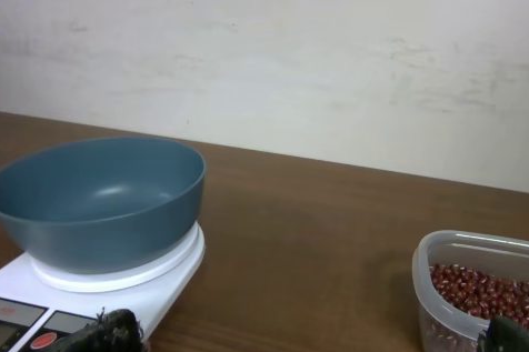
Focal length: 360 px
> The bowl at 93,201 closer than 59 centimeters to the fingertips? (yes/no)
Yes
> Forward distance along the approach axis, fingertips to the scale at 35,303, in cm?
14.8
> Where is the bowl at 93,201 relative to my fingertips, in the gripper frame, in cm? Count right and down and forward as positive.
(-23.0, 8.5, 26.2)
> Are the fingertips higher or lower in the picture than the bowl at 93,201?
Lower
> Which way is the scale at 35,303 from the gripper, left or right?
left
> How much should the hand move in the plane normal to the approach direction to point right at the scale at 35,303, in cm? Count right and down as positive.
(-22.1, 12.1)
